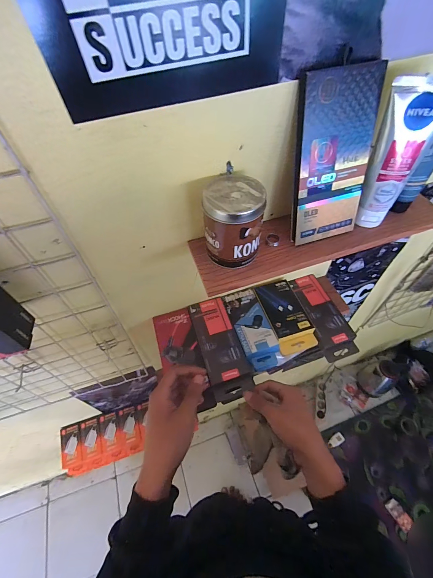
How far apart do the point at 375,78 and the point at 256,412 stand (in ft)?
1.49

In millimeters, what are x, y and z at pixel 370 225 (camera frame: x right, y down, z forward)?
(231, -95, 409)

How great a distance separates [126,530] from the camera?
1.050 feet

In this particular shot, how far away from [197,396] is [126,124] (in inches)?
13.22

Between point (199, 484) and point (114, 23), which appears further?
point (199, 484)

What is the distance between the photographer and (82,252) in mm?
361

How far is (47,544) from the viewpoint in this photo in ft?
3.76

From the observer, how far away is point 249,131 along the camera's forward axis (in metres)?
0.31

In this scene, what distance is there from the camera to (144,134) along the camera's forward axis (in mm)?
277

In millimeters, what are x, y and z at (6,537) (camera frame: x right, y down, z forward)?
(-890, 1055, 1155)

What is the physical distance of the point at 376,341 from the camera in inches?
61.21

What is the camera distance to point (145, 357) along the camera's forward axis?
64.5 cm

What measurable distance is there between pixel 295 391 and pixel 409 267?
0.56 meters

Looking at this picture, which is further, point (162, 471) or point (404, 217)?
point (404, 217)

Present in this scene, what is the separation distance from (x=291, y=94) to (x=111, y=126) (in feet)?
0.63

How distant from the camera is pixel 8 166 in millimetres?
260

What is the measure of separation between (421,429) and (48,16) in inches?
73.62

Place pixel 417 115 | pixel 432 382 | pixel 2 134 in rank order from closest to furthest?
pixel 2 134 < pixel 417 115 < pixel 432 382

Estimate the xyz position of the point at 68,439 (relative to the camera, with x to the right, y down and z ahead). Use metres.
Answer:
(-0.431, 0.438, 0.794)

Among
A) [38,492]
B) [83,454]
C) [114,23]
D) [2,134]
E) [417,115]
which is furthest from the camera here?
[38,492]

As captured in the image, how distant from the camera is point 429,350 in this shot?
5.258ft

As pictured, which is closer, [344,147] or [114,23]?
[114,23]

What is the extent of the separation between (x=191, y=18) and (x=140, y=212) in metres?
0.19
